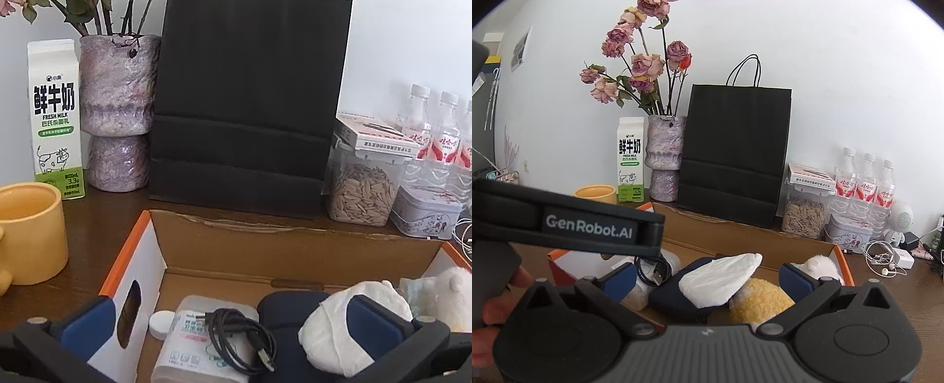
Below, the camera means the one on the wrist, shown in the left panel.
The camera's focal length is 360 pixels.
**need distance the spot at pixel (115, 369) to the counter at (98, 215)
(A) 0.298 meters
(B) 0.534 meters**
(A) 0.298 meters

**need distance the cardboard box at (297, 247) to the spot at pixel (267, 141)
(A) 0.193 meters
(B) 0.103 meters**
(A) 0.193 meters

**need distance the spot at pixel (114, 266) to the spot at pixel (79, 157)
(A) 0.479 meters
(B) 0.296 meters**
(B) 0.296 meters

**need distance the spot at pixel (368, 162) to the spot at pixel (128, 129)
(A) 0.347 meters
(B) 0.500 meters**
(A) 0.347 meters

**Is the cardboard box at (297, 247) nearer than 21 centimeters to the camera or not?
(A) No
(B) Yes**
(A) No

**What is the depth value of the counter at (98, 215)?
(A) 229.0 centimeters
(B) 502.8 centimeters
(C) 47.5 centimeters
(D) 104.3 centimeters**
(C) 47.5 centimeters

